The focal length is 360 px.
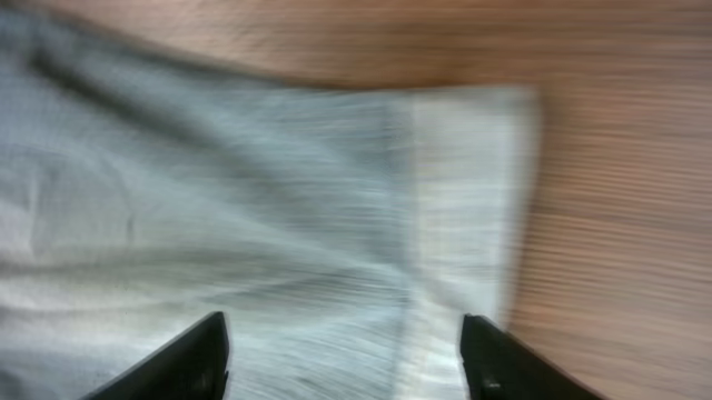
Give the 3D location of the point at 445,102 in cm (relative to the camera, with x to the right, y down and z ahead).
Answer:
(3.4, -3.5, 13.1)

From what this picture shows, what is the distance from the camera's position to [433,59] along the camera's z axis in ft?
0.417

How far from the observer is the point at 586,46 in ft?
0.378

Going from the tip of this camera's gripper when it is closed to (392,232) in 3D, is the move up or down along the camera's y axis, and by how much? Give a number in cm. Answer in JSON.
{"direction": "up", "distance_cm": 2.0}

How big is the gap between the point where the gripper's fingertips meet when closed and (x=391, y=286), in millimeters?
71

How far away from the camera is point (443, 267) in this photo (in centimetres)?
15.4

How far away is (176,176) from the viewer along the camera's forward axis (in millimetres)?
170

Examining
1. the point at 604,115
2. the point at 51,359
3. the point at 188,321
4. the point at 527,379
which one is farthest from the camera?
the point at 51,359

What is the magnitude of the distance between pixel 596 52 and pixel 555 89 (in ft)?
0.051

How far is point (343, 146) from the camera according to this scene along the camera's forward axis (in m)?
0.146

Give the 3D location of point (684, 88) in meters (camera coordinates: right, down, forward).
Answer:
(0.105, -0.035, 0.113)

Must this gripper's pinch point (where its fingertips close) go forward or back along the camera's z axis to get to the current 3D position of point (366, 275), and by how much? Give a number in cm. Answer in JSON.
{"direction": "forward", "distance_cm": 6.9}

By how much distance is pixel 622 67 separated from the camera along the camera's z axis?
115 millimetres

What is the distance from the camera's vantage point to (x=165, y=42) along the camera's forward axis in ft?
0.487

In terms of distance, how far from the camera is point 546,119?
0.411 ft

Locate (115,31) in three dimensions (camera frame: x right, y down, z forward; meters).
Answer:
(-0.101, -0.071, 0.152)

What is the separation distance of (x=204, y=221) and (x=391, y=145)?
0.325 ft

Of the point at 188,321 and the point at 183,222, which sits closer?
the point at 183,222

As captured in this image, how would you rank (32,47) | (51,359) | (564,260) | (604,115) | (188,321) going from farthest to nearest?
(51,359) > (188,321) > (32,47) > (564,260) > (604,115)

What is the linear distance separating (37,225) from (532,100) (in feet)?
0.853

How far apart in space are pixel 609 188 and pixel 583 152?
0.017m

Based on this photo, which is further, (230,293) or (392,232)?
(230,293)

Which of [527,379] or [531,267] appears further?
[531,267]

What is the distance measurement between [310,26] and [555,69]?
87mm

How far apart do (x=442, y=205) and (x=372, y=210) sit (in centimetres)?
2.9

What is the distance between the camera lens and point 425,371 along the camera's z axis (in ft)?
0.575

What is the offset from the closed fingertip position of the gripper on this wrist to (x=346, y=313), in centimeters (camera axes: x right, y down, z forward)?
(-0.3, 2.1, 8.0)
